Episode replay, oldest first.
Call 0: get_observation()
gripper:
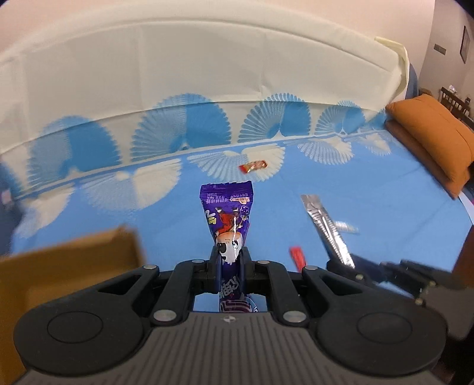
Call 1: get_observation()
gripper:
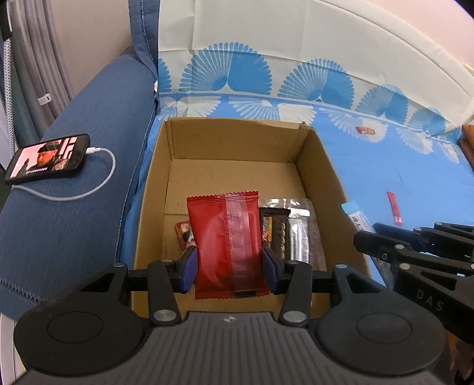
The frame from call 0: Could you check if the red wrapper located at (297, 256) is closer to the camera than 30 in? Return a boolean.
true
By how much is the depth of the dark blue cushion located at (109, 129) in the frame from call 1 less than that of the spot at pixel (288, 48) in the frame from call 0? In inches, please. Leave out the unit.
6.8
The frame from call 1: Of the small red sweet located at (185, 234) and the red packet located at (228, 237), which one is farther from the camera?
small red sweet
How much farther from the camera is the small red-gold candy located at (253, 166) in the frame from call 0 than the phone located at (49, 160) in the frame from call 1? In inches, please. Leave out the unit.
13.5
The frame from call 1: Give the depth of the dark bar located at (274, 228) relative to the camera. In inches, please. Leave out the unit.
13.3
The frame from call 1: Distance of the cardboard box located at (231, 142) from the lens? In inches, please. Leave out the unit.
16.5
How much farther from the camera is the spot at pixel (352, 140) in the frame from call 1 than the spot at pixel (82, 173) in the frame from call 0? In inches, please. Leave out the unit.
4.2
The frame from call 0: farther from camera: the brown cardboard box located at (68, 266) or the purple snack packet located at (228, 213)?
brown cardboard box
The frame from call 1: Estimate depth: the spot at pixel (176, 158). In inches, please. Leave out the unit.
17.3
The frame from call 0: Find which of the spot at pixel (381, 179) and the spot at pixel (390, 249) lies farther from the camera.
spot at pixel (381, 179)
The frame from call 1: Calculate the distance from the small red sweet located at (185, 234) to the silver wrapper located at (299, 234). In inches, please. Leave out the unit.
7.2
